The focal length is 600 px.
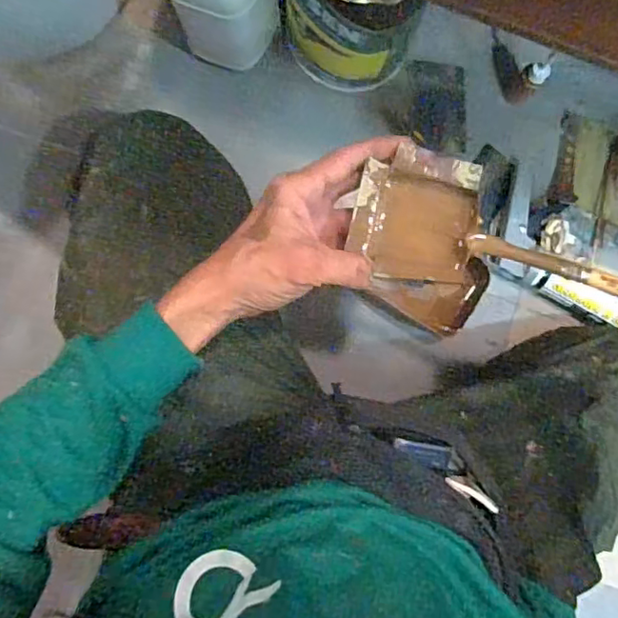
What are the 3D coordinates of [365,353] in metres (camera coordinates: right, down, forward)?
(0.082, 0.057, 0.828)

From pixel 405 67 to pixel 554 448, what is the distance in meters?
0.50

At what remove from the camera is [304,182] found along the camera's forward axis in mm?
377

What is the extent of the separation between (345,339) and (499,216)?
0.27 m

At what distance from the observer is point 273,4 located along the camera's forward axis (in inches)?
27.92

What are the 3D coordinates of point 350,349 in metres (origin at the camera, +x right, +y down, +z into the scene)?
(0.062, 0.051, 0.831)

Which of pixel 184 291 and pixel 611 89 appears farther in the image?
pixel 611 89

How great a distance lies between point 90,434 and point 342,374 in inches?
17.95

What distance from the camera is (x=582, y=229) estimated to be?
2.534 feet

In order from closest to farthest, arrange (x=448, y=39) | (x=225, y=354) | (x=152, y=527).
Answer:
(x=152, y=527)
(x=225, y=354)
(x=448, y=39)

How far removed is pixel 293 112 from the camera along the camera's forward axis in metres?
0.79

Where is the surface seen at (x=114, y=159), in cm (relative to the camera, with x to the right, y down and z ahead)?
(-18.4, -14.8, 59.2)

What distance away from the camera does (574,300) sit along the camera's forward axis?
745 millimetres

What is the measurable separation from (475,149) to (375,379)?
0.34 m

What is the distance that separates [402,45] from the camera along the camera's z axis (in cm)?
74.2

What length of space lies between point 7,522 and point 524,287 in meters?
0.61

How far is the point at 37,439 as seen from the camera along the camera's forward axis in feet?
1.28

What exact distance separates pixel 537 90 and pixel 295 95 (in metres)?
0.33

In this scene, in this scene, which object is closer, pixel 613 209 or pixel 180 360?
pixel 180 360

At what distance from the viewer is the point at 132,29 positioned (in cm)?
78.3

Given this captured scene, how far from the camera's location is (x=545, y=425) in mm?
575

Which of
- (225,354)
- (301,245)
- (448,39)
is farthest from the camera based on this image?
(448,39)

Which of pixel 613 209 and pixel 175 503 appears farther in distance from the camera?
pixel 613 209
